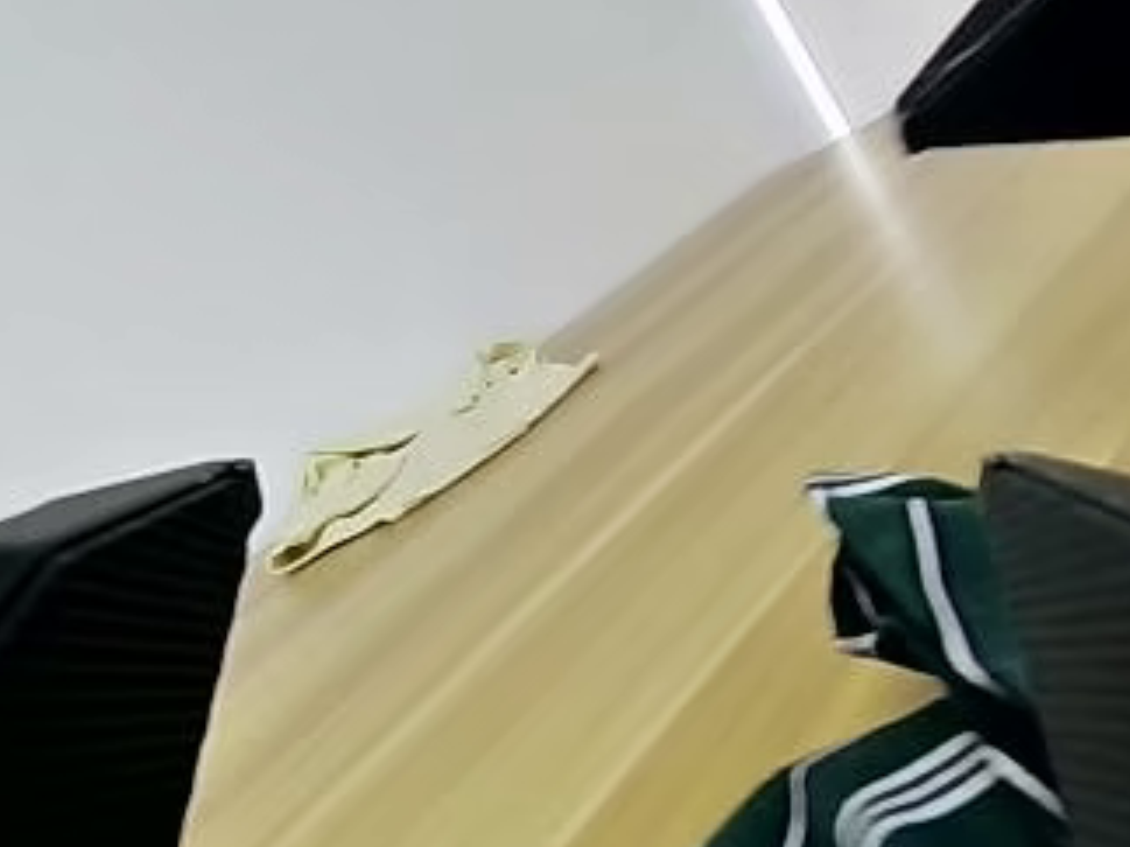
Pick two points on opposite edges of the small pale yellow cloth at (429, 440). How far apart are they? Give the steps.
Real span ≈ 21.5 cm
Endpoints: (284, 530), (558, 362)
Apparent span = √((558 - 284)² + (530 - 362)²) = 321 px
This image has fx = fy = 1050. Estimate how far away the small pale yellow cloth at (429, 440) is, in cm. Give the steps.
Distance = focal length × real span / apparent span = 1050 × 21.5 / 321 = 70.3 cm
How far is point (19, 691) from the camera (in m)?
0.06
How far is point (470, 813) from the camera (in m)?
0.28
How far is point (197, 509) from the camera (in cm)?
8.7
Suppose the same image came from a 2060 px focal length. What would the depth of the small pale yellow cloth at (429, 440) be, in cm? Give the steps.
Distance = focal length × real span / apparent span = 2060 × 21.5 / 321 = 138.0 cm
